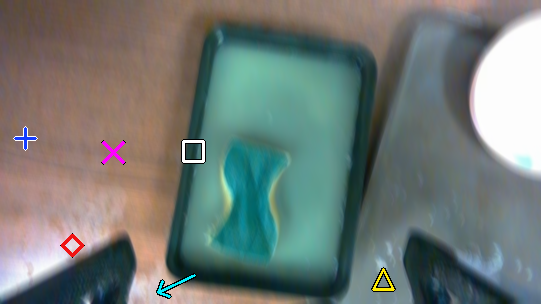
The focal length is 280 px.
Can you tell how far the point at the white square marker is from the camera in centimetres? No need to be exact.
About 30 cm.
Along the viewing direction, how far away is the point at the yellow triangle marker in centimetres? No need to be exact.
About 32 cm.
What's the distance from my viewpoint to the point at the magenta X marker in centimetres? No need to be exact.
About 31 cm.
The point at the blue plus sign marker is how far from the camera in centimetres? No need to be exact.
About 31 cm.
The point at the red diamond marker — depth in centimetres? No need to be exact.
About 30 cm.
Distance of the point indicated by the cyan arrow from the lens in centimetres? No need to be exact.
About 30 cm.
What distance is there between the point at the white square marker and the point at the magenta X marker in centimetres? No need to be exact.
About 10 cm.
